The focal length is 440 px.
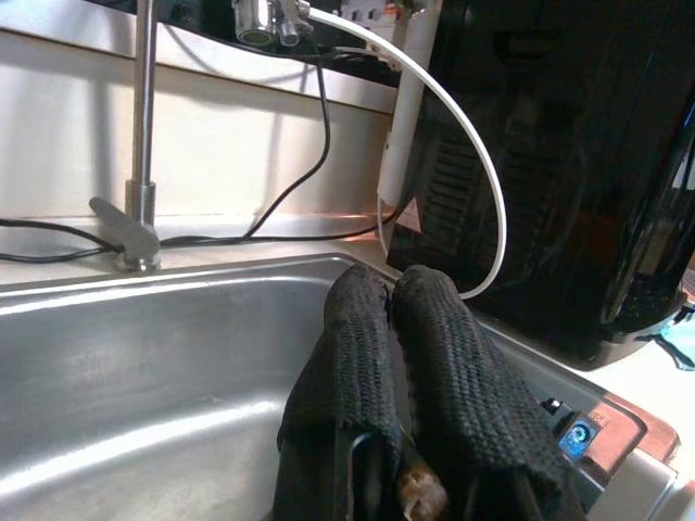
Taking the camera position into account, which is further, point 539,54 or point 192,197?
point 192,197

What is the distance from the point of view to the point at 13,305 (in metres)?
0.35

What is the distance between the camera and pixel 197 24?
0.44m

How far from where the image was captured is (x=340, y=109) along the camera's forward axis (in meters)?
0.62

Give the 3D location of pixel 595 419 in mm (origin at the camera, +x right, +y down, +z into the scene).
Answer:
(210, 135, 369)

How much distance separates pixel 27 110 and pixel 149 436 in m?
0.34

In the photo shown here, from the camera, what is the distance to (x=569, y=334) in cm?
45.1

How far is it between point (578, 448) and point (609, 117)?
29.0 cm

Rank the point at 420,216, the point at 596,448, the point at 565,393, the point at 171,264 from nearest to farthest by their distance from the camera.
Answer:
1. the point at 596,448
2. the point at 565,393
3. the point at 171,264
4. the point at 420,216

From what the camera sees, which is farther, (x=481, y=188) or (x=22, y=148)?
(x=481, y=188)

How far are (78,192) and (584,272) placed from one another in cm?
52.2

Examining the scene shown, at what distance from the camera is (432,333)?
0.07m

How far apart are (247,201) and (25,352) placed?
0.30m

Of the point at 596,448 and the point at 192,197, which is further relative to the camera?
the point at 192,197

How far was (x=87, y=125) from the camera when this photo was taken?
0.43 metres

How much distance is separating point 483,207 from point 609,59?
0.18 meters

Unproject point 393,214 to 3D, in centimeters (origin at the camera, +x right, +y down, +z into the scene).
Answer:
(6.0, -6.5, 59.6)

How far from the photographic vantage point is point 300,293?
0.52 metres

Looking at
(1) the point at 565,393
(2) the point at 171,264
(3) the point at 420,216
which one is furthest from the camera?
(3) the point at 420,216

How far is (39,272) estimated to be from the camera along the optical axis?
16.02 inches

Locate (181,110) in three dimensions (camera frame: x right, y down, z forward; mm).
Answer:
(-187, -169, 482)

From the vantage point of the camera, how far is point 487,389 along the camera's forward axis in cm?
6.0

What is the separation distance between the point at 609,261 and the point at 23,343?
1.732ft
